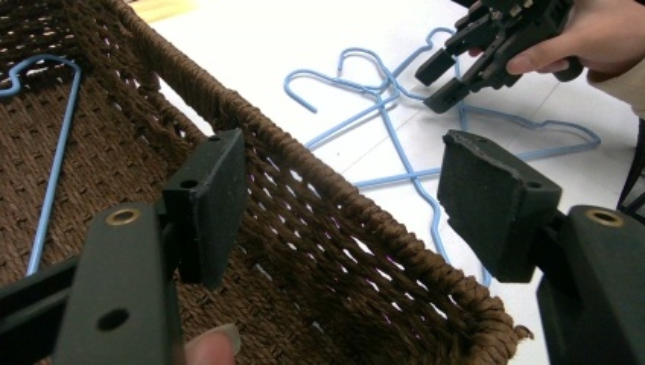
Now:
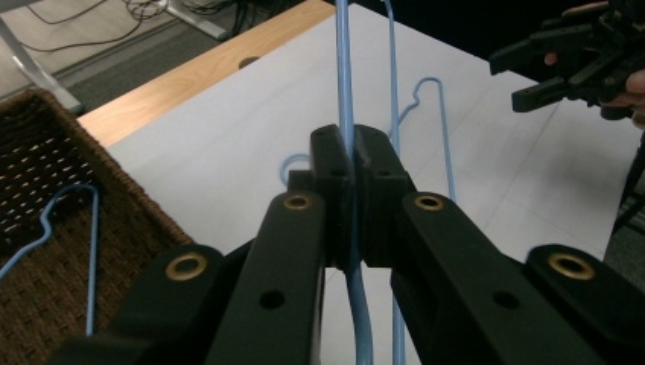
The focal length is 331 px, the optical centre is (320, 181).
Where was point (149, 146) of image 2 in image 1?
hidden
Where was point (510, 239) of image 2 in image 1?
hidden
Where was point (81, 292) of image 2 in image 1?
[46, 159]
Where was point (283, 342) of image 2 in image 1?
on the gripper
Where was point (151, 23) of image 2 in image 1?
out of view
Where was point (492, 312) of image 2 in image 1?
on the gripper
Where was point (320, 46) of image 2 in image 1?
out of view
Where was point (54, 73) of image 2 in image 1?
hidden
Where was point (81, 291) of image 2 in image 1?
[47, 158]
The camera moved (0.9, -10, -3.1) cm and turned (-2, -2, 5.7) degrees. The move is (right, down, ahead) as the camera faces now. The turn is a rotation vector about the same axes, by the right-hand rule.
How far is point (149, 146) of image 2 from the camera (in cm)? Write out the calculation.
Match in image 1: hidden, so can't triangulate
Estimated depth ≈ 38.5 cm
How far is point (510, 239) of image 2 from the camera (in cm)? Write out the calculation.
Match in image 1: hidden, so can't triangulate
Estimated depth ≈ 34.0 cm
